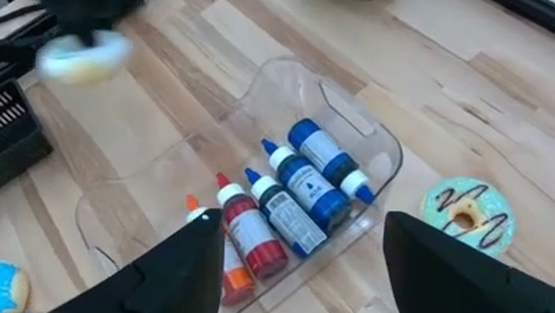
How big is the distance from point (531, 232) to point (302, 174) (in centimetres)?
22.0

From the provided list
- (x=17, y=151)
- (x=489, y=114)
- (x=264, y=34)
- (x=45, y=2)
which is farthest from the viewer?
(x=264, y=34)

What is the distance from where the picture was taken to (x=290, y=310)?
41.6cm

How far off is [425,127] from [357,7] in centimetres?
20.7

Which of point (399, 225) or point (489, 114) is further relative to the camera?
point (489, 114)

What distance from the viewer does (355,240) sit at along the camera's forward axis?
439mm

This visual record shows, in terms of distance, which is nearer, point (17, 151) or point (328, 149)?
point (328, 149)

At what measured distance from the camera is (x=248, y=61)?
0.579 meters

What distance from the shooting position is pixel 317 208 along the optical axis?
42.1 centimetres

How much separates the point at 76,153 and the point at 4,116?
0.128 metres

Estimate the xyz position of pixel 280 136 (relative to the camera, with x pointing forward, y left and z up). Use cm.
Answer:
(51.0, -0.4, 2.3)

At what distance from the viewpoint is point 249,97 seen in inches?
21.39

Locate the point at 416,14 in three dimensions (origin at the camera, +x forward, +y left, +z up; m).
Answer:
(0.569, -0.180, 0.183)

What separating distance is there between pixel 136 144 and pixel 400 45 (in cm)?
35.1

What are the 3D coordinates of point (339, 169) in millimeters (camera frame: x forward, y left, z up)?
(437, -61, -13)

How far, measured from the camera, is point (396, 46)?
54.9cm

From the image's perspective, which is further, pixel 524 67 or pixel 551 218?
pixel 524 67

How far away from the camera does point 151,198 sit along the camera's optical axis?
499 mm

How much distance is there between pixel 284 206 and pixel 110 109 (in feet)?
0.974

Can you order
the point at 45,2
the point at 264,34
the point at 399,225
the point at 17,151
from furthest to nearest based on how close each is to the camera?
the point at 264,34
the point at 17,151
the point at 45,2
the point at 399,225

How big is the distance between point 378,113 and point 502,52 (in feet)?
0.543

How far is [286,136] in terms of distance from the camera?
0.505 m

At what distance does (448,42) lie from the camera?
53.9 centimetres
